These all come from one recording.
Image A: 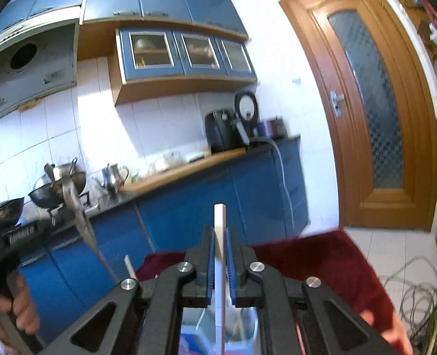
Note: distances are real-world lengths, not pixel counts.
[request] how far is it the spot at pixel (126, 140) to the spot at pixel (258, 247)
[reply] 100.2 centimeters
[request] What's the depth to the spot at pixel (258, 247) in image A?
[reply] 44.2 centimeters
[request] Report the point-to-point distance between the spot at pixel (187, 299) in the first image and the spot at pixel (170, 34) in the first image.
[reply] 131.4 centimeters
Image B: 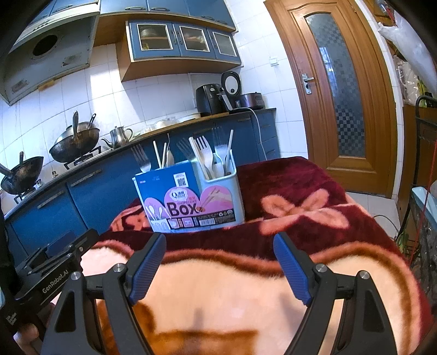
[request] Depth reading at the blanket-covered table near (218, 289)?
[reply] 16.3 centimeters
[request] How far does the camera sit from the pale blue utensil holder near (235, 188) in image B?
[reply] 26.8 centimeters
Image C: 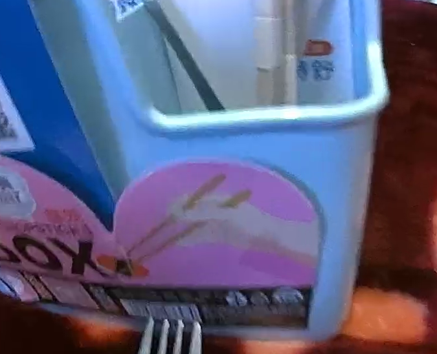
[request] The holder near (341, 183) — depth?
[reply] 8.3 centimeters
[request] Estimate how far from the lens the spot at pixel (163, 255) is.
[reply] 10.0 centimeters
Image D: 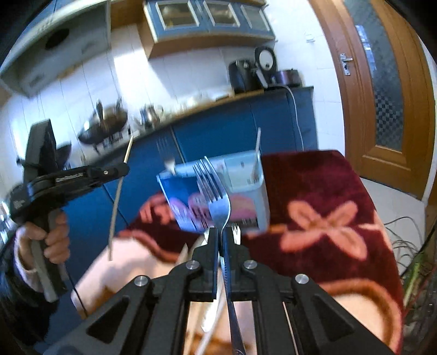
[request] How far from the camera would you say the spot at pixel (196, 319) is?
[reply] 16.5 centimeters
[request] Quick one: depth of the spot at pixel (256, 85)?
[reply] 102.8 centimeters
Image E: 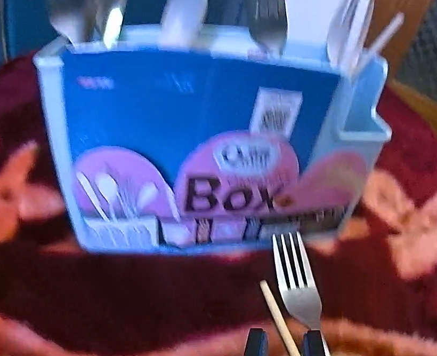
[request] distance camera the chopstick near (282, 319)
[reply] 16.6 centimeters
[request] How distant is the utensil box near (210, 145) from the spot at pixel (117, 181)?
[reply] 4.9 centimeters
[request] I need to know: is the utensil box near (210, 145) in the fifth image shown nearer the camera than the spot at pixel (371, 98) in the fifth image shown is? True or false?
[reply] true
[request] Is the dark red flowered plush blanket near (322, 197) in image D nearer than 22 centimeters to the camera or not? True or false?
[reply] false
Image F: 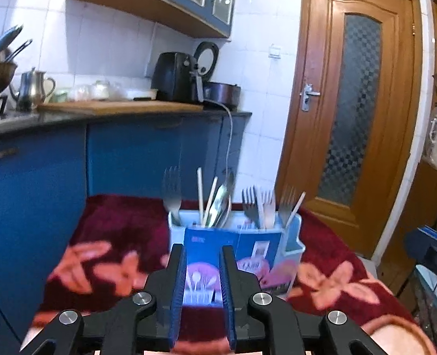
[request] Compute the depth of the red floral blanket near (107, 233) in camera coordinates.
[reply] 41.3 centimeters
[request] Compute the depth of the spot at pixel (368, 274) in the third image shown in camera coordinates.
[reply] 15.1 centimeters
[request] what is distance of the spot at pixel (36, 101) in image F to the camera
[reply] 71.0 centimeters
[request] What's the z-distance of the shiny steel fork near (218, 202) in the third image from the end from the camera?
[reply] 13.8 centimeters
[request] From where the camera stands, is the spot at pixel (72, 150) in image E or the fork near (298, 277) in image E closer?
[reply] the spot at pixel (72, 150) in image E
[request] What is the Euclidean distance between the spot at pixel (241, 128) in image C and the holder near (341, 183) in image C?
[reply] 2.5 centimeters
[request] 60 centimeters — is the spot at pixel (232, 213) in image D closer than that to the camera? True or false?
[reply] true
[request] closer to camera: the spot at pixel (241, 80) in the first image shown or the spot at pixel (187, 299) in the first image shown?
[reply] the spot at pixel (187, 299) in the first image shown
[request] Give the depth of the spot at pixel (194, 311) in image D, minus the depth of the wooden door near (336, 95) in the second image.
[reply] -73.9 centimeters
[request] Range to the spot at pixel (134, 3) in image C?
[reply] 11.7 centimeters
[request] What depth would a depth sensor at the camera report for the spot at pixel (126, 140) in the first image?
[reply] 104.7 centimeters
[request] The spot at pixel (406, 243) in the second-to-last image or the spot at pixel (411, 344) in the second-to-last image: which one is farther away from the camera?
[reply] the spot at pixel (406, 243) in the second-to-last image
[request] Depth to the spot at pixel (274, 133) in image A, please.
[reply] 126.0 centimeters
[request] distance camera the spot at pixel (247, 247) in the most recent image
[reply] 28.6 centimeters
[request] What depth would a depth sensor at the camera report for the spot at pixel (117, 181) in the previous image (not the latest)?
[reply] 15.7 centimeters
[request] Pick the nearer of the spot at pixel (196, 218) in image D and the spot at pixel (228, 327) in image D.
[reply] the spot at pixel (228, 327) in image D
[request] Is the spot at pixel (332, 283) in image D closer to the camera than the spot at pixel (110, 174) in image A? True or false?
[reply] true
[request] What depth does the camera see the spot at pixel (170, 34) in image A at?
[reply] 89.7 centimeters
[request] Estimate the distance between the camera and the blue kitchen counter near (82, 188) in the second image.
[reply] 51.1 centimeters
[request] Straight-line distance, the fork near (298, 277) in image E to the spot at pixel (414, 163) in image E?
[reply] 21.2 centimeters
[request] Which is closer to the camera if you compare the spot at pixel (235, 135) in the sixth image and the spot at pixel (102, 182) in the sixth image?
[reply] the spot at pixel (102, 182) in the sixth image
